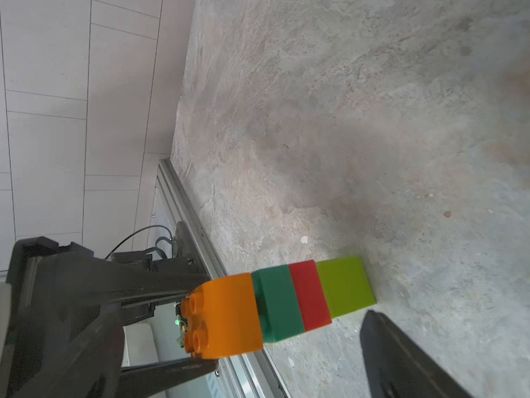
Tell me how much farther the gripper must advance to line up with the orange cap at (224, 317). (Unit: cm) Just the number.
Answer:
3.1
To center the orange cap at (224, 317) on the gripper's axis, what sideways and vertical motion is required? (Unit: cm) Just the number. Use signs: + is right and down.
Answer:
(-0.9, 4.0)
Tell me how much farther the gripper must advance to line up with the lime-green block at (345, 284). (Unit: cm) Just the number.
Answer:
7.0
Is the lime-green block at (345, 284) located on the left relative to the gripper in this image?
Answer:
nope
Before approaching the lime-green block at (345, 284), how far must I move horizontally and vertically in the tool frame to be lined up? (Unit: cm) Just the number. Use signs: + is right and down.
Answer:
(6.8, 6.2)
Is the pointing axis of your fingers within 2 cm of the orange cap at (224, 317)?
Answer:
nope
